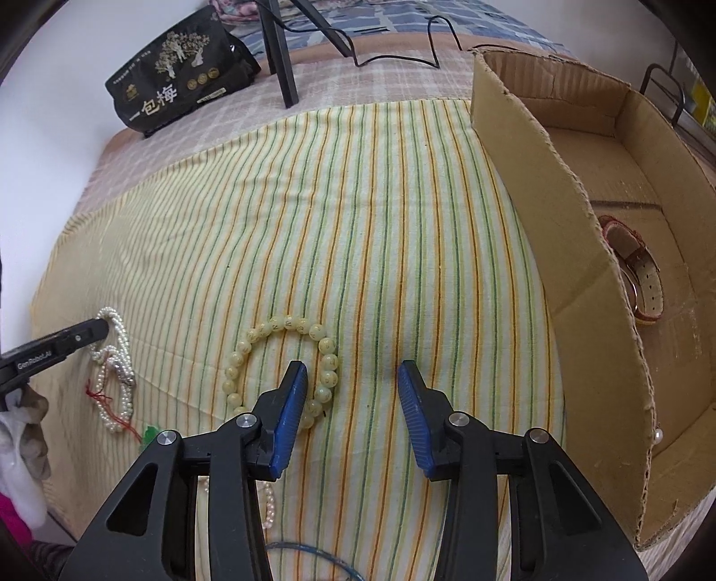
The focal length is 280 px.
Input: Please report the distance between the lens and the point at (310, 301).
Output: roughly 135 mm
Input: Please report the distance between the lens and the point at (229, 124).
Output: roughly 231 mm
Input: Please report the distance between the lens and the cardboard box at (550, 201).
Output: roughly 84 mm
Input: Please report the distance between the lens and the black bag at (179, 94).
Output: roughly 254 mm
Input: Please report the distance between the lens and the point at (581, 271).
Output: roughly 72 mm
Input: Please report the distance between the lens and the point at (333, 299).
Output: roughly 133 mm
